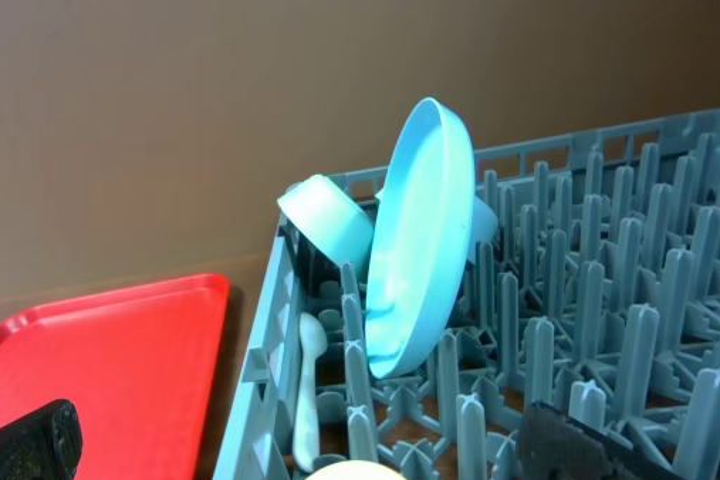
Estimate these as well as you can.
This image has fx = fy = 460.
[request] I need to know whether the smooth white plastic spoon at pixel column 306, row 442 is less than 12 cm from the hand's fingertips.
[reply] No
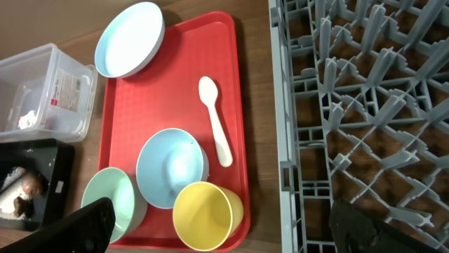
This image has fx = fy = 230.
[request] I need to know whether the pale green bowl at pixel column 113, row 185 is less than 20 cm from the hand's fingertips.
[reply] No
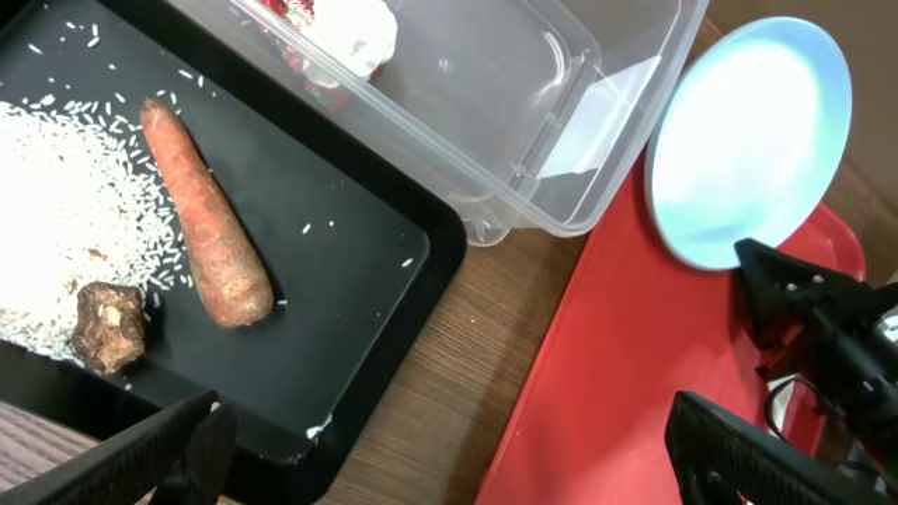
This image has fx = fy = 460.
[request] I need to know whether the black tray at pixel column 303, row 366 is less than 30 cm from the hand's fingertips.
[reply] Yes
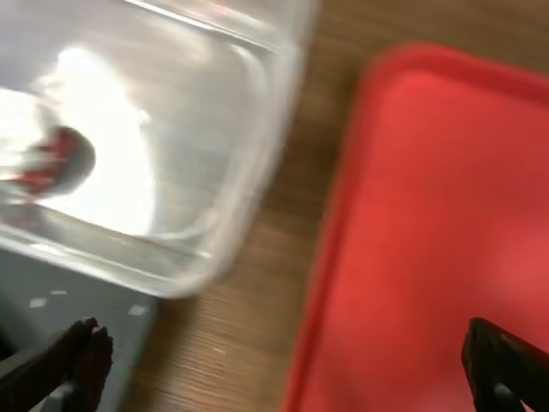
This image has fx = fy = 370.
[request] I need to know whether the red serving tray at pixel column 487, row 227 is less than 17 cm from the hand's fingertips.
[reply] No
